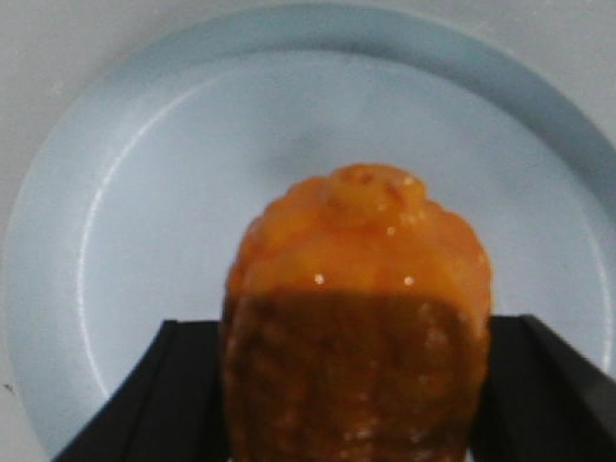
### Is it the surface at x=546, y=317 or the surface at x=179, y=354 that's farther from the camera?
the surface at x=546, y=317

### From this vantage point, how far off is the surface at x=131, y=343? Give it in cm.
19.7cm

### If I'm looking through this camera, how far away is the surface at x=508, y=387? Give it in cm.
9.6cm

### How far is the surface at x=314, y=309 from me, looking through this camera? Give it in cm.
8.7cm

